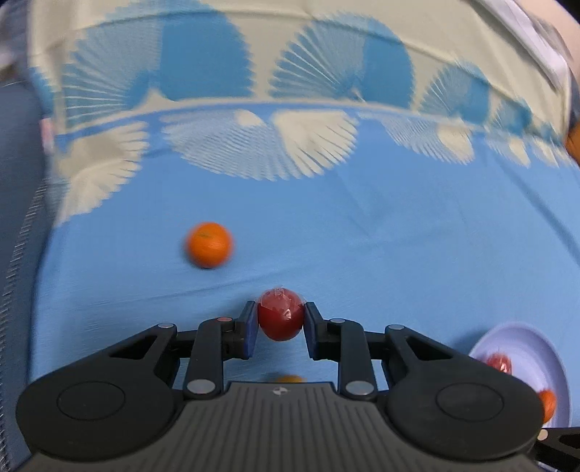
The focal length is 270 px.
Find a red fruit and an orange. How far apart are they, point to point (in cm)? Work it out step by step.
Red fruit: pixel (280, 318), depth ≈ 13.4 cm
Orange: pixel (208, 244), depth ≈ 20.9 cm
Gap across the image ≈ 6.8 cm
Depth gap = 20.9 − 13.4 = 7.5 cm
Distance = √(gap across the image² + depth gap²) = √(6.8² + 7.5²) = 10.1 cm
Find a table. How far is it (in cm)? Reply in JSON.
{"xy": [399, 254], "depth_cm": 25.0}
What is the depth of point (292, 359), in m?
0.18
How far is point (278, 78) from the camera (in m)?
0.34
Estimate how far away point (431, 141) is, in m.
0.40
